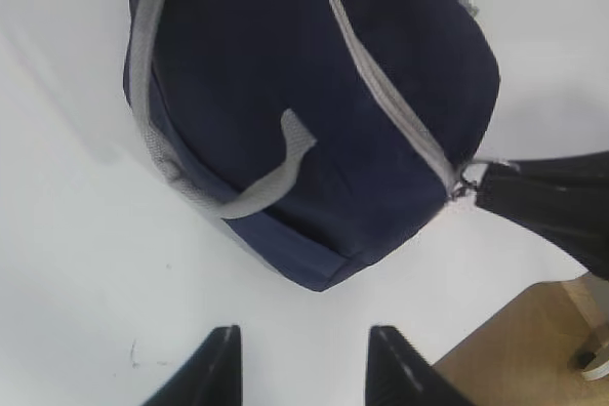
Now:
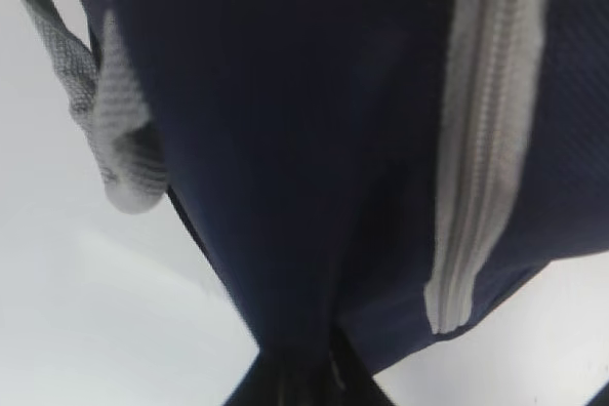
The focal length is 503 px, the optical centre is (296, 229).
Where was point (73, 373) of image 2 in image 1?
out of view
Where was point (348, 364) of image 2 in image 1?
on the gripper
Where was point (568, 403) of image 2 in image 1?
out of view
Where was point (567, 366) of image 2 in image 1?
out of view
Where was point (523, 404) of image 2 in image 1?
out of view
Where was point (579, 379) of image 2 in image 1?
out of view
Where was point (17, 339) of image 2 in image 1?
out of view
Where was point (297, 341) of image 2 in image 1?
on the gripper
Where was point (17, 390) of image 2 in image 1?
out of view
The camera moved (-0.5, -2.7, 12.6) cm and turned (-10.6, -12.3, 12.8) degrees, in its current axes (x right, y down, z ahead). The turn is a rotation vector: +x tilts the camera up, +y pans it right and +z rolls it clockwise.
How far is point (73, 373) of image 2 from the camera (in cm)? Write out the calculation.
Match in image 1: out of view, so can't triangulate
Estimated depth ≈ 28.1 cm
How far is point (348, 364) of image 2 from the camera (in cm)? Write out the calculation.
Match in image 1: it moves with the camera, so can't triangulate
Estimated depth ≈ 9.6 cm
